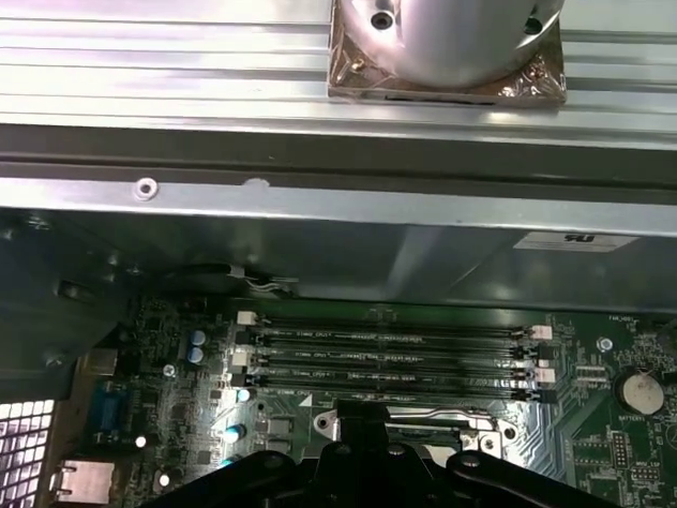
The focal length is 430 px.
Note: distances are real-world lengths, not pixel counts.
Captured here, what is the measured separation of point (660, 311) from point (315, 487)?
0.712 ft

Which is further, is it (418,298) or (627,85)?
(627,85)

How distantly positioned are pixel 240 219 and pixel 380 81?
23.4 centimetres

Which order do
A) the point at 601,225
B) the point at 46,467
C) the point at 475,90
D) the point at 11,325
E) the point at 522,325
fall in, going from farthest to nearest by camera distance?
the point at 475,90 → the point at 522,325 → the point at 46,467 → the point at 11,325 → the point at 601,225

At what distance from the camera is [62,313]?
0.491 feet

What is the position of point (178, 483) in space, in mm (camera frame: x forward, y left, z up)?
(208, 80, -115)

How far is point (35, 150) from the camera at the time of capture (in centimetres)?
9.0

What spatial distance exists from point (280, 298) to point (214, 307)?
0.038 m

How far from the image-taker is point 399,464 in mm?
108

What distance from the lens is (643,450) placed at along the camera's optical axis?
0.212m

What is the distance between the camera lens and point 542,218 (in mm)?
86

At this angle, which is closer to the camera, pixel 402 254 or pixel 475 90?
pixel 402 254

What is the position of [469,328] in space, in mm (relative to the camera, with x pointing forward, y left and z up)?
(228, -71, -40)

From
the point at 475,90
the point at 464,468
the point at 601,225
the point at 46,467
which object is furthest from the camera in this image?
the point at 475,90

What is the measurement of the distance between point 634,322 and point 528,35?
18.3 centimetres

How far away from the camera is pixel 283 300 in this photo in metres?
0.232

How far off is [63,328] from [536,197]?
162 millimetres

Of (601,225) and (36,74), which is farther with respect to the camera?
(36,74)

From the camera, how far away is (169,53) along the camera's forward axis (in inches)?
12.13

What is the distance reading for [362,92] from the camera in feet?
0.957

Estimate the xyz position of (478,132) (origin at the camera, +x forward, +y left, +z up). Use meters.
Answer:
(0.287, -0.094, 0.082)

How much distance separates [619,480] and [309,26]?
0.341 meters

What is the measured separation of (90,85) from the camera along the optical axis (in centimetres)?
29.9
